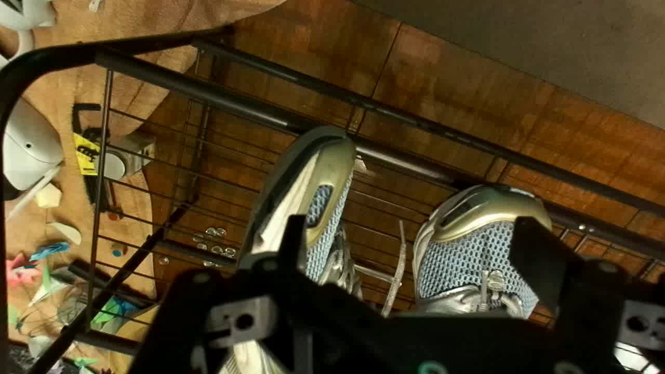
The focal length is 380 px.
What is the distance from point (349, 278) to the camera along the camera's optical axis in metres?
0.277

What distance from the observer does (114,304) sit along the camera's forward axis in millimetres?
756

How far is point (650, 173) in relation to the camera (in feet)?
2.232

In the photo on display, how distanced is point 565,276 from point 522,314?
0.572 ft

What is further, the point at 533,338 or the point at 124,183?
the point at 124,183

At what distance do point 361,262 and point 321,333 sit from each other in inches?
24.94

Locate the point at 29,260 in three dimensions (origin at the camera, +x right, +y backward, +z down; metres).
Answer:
(-0.577, -0.720, 0.136)

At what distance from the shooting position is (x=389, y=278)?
0.703 m

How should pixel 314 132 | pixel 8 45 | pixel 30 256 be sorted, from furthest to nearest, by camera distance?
pixel 30 256, pixel 8 45, pixel 314 132

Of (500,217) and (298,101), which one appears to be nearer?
(500,217)

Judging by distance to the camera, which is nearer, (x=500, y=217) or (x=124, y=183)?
(x=500, y=217)

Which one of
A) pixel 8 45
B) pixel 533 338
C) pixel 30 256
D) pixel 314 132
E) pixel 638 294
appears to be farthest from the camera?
pixel 30 256

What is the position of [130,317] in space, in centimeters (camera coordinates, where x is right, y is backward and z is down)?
(-38.6, -72.0, 24.4)

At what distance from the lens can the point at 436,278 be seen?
281mm

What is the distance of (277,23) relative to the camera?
1.950 feet

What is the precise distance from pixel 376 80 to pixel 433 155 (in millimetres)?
161

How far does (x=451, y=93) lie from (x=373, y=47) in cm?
15.2

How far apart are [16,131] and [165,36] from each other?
13.41 inches

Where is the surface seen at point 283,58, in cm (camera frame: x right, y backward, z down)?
(-8.3, -61.5, -21.0)

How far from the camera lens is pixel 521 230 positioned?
15.1 centimetres

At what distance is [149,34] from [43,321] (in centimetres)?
61.6

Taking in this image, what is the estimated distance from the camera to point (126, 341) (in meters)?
0.393

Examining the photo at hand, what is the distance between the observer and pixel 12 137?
549 millimetres
